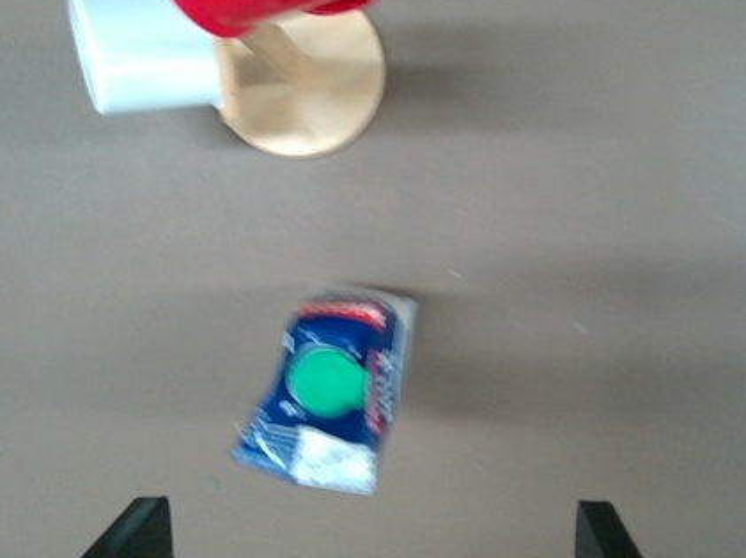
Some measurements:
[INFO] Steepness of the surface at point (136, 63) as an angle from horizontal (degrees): 37 deg
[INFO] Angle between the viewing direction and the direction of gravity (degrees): 8 deg
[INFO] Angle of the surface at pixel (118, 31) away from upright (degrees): 66 deg
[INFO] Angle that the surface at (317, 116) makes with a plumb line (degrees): 89 deg
